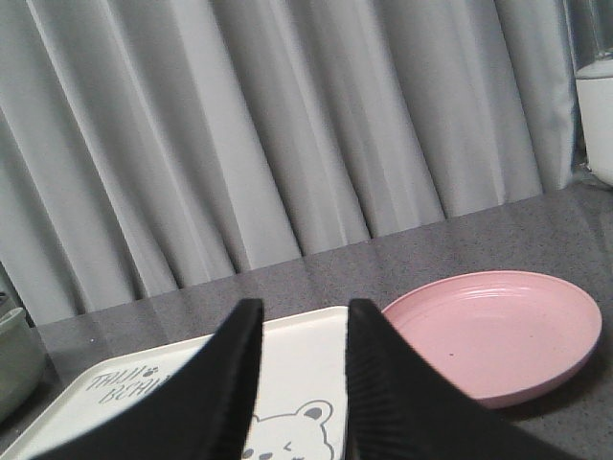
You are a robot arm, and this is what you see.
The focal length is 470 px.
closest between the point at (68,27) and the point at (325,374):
The point at (325,374).
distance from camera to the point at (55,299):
95.8 cm.
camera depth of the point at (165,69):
80.1 cm.
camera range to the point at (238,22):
76.2 cm.
